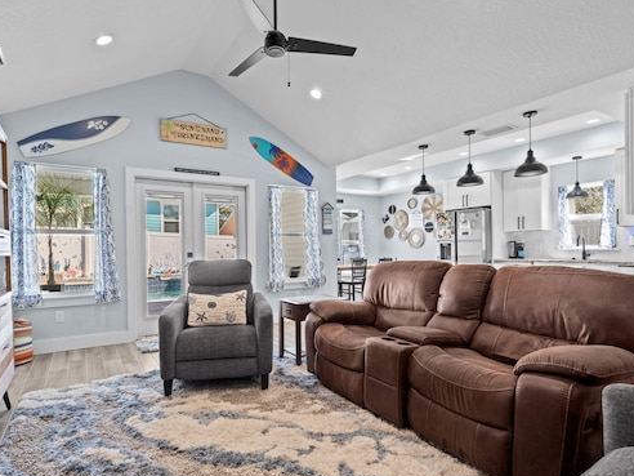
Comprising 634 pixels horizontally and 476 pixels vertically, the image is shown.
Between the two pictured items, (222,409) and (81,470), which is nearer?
(81,470)

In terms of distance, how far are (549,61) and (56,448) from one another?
14.4 feet

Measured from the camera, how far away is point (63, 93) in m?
4.17

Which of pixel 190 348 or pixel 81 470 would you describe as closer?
pixel 81 470

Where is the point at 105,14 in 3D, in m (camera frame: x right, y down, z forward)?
(-1.69, -1.77, 3.14)

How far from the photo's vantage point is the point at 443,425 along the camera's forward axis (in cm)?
209

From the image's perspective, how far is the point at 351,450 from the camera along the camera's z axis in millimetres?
2132

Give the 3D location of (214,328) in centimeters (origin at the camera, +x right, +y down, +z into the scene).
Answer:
(-81, 71, 306)

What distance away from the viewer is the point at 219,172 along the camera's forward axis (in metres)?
5.35

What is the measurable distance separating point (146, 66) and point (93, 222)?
1.89 m

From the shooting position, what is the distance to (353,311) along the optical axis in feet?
11.0

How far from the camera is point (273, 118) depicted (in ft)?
18.6

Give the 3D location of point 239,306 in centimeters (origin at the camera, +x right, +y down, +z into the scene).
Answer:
(-66, 58, 330)

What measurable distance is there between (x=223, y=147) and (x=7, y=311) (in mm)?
3409

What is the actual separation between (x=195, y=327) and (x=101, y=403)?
0.84 meters

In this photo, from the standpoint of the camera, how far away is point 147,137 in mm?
4852

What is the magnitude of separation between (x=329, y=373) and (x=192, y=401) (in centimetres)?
102

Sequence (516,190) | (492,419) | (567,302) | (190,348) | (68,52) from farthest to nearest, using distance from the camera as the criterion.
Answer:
(516,190)
(68,52)
(190,348)
(567,302)
(492,419)

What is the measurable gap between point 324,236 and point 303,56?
2.79 m

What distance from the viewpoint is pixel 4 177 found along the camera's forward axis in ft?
10.5

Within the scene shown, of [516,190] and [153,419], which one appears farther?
[516,190]

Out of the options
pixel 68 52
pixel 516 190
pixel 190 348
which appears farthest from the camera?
pixel 516 190

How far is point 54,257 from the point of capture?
430cm
